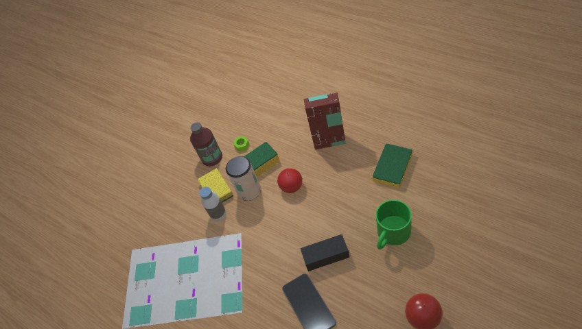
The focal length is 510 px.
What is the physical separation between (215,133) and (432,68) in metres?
0.677

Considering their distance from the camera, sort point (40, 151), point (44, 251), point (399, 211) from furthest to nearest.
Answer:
point (40, 151) > point (44, 251) > point (399, 211)

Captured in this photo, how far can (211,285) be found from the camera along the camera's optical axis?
48.63 inches

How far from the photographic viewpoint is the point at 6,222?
4.817 feet

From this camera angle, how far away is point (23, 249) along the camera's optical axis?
1.402m

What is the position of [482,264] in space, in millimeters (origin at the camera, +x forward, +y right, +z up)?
(1144, 434, -226)

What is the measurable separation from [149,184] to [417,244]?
2.506 feet

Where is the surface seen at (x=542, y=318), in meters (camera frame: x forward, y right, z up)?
(1.055, 0.525, -0.321)

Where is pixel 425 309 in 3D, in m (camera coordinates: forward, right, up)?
(1.039, 0.276, -0.298)

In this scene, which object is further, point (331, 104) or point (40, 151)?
point (40, 151)

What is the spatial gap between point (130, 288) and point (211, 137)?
1.450 ft

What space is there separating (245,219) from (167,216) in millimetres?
224

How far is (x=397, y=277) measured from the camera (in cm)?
116.2

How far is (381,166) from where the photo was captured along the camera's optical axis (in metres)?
1.316

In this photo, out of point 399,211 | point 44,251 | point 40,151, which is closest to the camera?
point 399,211

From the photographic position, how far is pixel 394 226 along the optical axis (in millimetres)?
1233

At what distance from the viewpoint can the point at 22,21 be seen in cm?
206.6

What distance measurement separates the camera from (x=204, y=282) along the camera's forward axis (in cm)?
124.4

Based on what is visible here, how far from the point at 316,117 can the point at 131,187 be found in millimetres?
579

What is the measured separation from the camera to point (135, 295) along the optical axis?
1.257 meters

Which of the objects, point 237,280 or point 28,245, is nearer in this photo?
point 237,280

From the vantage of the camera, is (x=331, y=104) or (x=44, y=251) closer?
(x=331, y=104)

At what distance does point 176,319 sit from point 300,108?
0.690 metres
